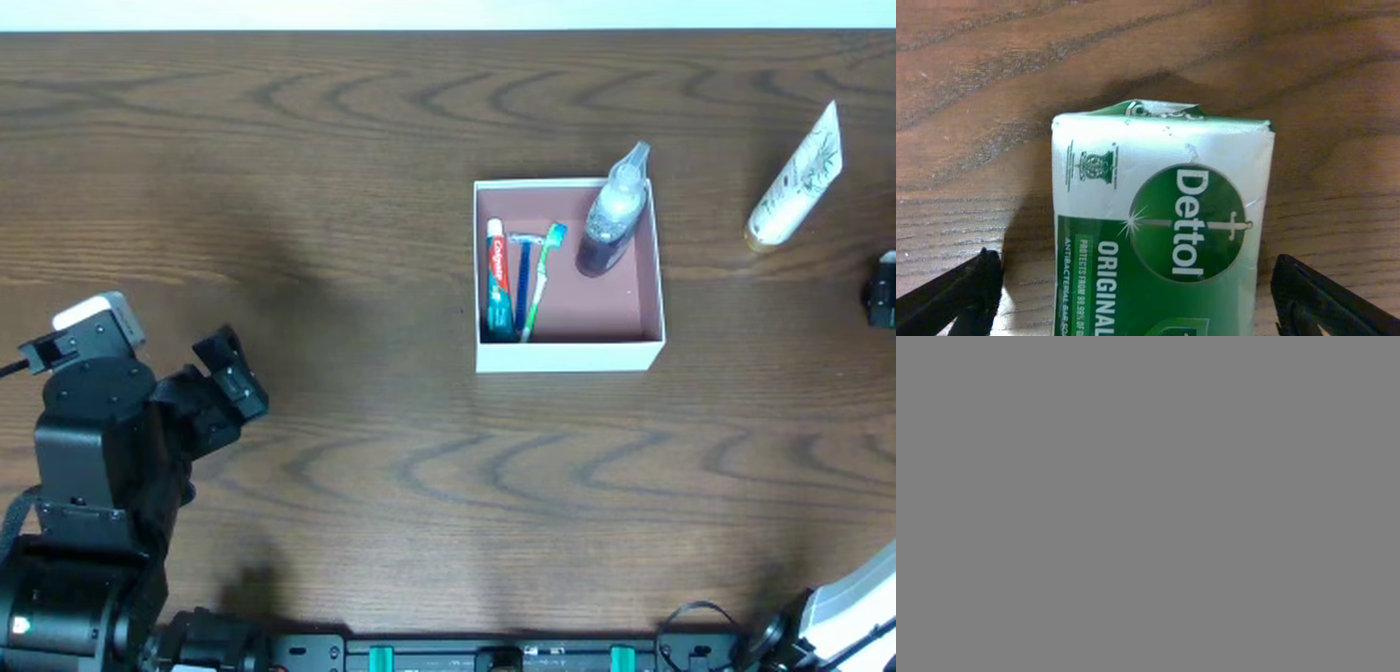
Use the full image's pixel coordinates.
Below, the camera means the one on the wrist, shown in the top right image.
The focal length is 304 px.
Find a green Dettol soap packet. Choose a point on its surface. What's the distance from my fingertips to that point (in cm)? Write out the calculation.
Where the fingertips would meet: pixel (1135, 278), depth: about 9.5 cm
Green Dettol soap packet: pixel (1162, 215), depth: about 6.9 cm
Ahead = object depth - fingertip depth = 6.9 - 9.5 = -2.6 cm
Right of the fingertips: about 0.6 cm
Down from the fingertips: about -2.4 cm
Total distance = sqrt(ahead^2 + right^2 + down^2) = sqrt((-2.6)^2 + 0.6^2 + (-2.4)^2) = 3.6 cm
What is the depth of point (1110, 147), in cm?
6.9
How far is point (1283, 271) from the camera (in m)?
0.09
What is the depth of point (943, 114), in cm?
9.8
